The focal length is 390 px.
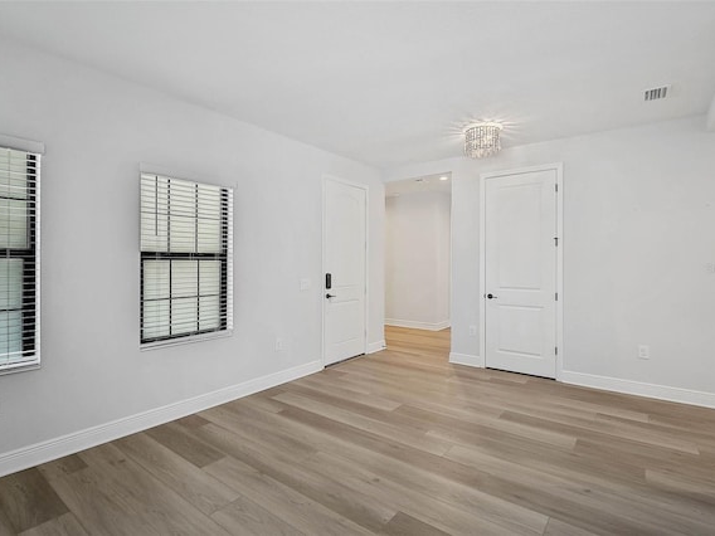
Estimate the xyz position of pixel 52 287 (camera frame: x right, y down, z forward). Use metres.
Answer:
(-1.96, 0.13, 2.49)

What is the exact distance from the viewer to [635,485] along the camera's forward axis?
2282mm

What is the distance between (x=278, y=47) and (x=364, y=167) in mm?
2958

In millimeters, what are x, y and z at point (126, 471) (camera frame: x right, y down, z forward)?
(-1407, 1237, 2366)

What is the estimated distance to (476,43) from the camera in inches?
95.0

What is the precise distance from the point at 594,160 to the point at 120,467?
4830 millimetres

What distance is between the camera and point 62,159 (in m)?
2.54

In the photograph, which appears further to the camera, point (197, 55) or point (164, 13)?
point (197, 55)

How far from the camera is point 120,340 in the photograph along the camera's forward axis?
2.83 metres

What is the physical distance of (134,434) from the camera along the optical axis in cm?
286

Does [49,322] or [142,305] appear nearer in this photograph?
[49,322]

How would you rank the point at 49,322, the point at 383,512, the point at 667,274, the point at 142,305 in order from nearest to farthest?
the point at 383,512, the point at 49,322, the point at 142,305, the point at 667,274

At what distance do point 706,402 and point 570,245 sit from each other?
1.77 meters

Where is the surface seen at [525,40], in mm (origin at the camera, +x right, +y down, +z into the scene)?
(1007, -1366, 2393)

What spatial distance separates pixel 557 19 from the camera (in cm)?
219

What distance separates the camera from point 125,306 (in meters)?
2.86

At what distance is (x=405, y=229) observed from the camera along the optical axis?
7.79 metres

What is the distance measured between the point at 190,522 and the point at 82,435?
1.26m

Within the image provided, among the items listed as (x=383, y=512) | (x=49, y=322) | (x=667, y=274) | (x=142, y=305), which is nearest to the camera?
(x=383, y=512)

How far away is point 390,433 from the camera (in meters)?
2.93

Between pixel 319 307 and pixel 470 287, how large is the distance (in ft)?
6.20

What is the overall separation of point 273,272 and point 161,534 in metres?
2.51

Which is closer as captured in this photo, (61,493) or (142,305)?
(61,493)
